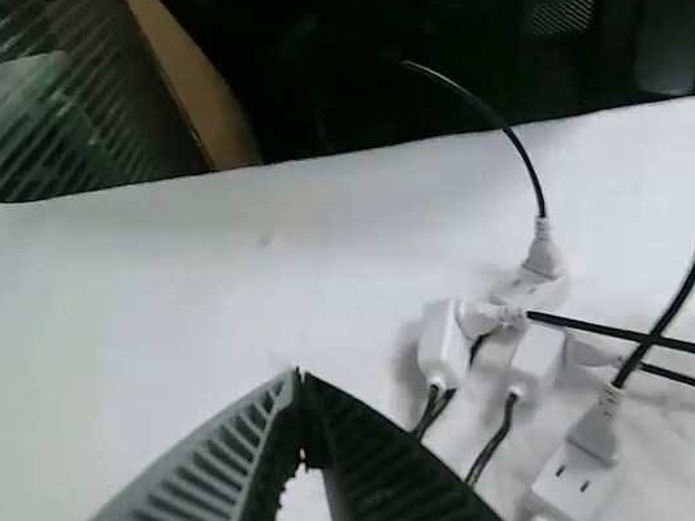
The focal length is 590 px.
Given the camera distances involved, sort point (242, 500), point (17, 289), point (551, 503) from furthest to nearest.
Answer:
1. point (17, 289)
2. point (551, 503)
3. point (242, 500)

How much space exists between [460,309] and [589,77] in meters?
0.34

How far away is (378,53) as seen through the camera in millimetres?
543

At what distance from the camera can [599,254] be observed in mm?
366

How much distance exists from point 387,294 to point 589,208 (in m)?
0.14

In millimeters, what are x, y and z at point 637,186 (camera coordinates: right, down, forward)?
(192, -49, 403)

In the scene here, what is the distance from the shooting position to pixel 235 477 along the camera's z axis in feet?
0.32

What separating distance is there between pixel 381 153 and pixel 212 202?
0.14 meters

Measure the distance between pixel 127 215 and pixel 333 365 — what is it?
243 mm

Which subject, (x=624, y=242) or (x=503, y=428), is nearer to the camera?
(x=503, y=428)

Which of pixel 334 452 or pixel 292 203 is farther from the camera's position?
pixel 292 203

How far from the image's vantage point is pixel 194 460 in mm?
100

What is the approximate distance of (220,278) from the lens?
0.41 m

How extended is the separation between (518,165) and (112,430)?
0.33 metres

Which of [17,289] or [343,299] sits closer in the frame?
[343,299]

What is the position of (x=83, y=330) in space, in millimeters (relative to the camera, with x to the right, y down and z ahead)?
(-178, 47, 393)

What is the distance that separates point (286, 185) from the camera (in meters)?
0.48

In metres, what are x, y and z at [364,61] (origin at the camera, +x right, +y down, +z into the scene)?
(0.015, -0.183, 0.550)

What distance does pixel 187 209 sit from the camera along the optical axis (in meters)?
0.48

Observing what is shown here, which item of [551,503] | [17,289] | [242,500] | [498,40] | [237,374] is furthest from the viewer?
[498,40]

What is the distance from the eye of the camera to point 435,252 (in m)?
0.40

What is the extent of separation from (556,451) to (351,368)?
117 mm

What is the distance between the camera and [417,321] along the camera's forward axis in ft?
1.17
